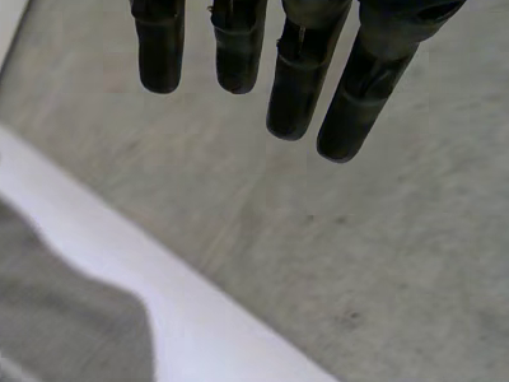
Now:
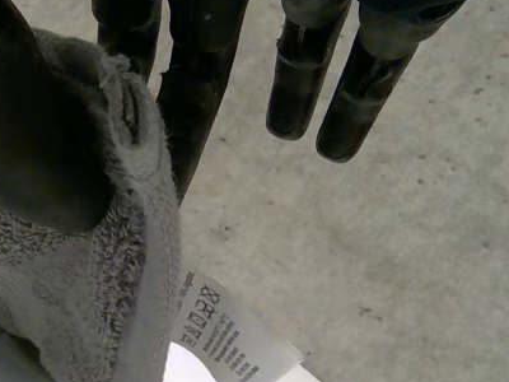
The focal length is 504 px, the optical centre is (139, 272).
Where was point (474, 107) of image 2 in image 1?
out of view
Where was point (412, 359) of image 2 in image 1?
out of view
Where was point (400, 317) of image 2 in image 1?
out of view
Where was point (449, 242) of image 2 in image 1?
out of view
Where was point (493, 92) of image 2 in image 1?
out of view
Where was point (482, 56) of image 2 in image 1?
out of view
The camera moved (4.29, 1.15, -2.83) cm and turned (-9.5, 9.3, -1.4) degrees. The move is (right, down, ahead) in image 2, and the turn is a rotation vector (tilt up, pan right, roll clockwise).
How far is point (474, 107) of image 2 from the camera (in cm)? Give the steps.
Match in image 1: out of view, so can't triangulate
Estimated depth ~ 54.3 cm
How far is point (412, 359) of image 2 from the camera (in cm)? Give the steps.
Match in image 1: out of view, so can't triangulate
Estimated depth ~ 60.1 cm
